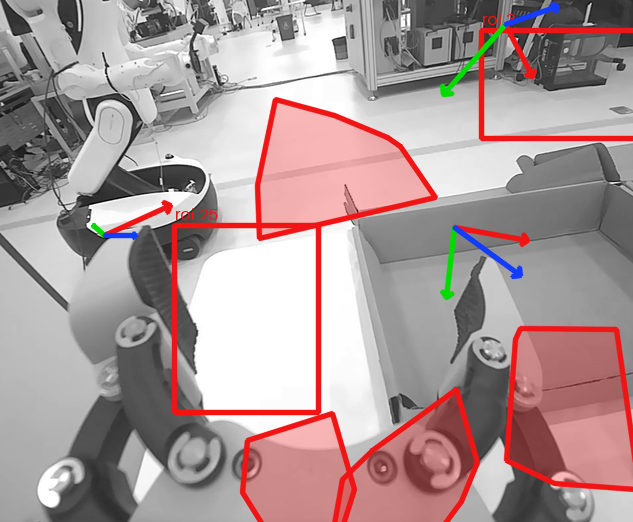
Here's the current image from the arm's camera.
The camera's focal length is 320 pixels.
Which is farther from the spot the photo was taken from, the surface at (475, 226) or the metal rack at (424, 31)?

Of the surface at (475, 226) and the metal rack at (424, 31), the one sitting further away is the metal rack at (424, 31).

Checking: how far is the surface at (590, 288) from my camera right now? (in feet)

Judging by eye, the surface at (590, 288) is 1.1 feet from the camera.

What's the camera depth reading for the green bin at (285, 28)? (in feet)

The scene depth at the green bin at (285, 28) is 19.1 feet.

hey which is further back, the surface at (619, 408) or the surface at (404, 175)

Seen from the camera, of the surface at (619, 408) and the surface at (404, 175) the further one is the surface at (404, 175).

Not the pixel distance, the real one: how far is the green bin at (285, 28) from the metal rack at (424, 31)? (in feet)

Going straight from the green bin at (285, 28) to the metal rack at (424, 31) covers 14.5 feet.

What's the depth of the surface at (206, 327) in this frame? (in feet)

Measured from the camera, the surface at (206, 327) is 1.3 feet away.

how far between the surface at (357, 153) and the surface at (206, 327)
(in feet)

The direct distance between the surface at (357, 153) and the surface at (206, 327) works out to 6.5 feet.

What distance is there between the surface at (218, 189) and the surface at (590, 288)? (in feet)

The surface at (218, 189) and the surface at (590, 288) are 6.8 feet apart.

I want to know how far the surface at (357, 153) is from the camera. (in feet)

Measured from the camera, the surface at (357, 153) is 7.0 feet away.

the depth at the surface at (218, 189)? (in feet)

The range from the camera to the surface at (218, 189) is 6.9 feet.

